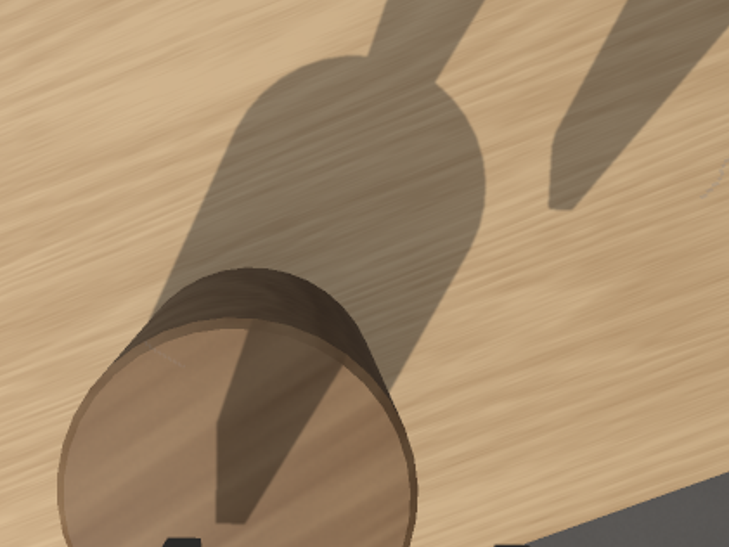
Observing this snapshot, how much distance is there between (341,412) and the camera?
0.374 ft

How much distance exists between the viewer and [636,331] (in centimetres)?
17.7

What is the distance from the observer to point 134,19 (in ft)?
0.521

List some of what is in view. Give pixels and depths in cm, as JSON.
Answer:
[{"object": "cylinder", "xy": [245, 466], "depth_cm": 11.4}]

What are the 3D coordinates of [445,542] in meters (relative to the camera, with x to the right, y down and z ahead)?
(0.016, 0.057, 0.179)

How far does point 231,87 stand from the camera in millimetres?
162

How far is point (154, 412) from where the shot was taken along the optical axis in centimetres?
11.1

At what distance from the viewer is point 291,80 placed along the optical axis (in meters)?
0.163

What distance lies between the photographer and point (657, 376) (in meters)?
0.178

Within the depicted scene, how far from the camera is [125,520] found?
11.3cm
